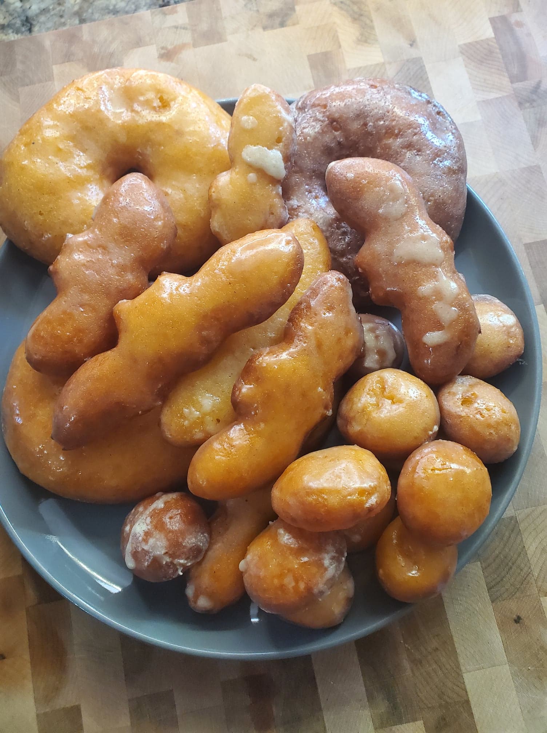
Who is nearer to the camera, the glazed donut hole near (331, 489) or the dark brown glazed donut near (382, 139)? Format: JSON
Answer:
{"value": "glazed donut hole"}
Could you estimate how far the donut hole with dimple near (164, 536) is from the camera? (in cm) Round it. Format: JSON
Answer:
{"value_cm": 38}
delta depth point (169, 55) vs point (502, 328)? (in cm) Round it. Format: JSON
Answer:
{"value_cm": 9}
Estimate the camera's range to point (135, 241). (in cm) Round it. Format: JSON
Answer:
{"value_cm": 38}
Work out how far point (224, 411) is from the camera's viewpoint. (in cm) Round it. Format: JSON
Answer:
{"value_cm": 38}
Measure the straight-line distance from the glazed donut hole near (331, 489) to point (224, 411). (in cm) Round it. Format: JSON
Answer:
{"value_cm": 7}
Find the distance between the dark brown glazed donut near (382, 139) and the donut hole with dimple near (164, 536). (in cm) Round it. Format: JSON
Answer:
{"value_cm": 22}
